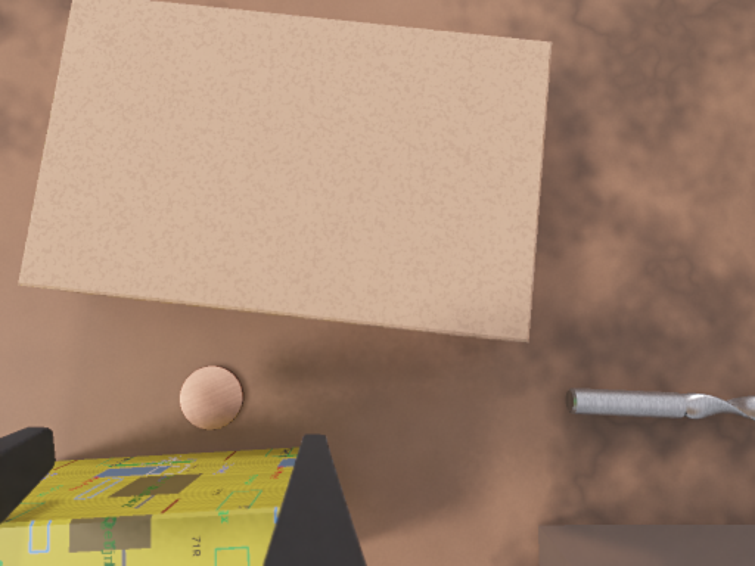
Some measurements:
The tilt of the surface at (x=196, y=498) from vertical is 0°.
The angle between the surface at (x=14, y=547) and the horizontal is 0°.
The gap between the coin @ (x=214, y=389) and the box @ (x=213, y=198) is 0.8 in.
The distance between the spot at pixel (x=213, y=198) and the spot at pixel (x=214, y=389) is 2.6 in.
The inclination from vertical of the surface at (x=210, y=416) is 90°.
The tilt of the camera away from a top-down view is 6°.
